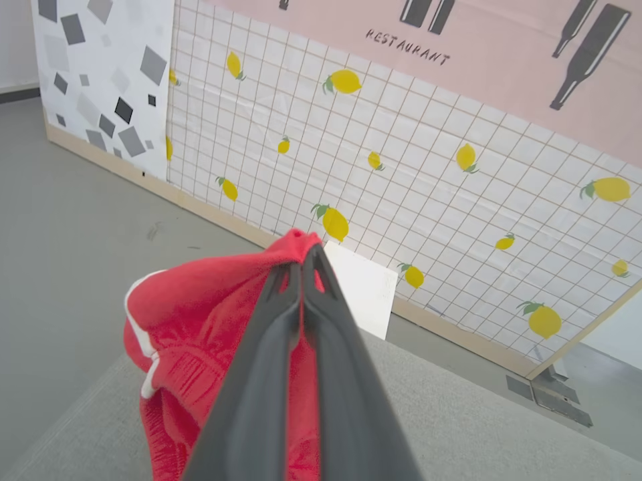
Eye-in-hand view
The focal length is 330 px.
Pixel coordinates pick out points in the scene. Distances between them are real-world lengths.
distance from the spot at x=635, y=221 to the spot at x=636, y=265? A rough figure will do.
As the crow flies, the spot at x=635, y=221 to the spot at x=636, y=265 is 4 inches.
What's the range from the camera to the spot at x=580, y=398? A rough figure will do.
The z-distance from the camera to the spot at x=580, y=398 is 39 inches.
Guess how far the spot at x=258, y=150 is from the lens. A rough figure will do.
The depth of the spot at x=258, y=150 is 34 inches.
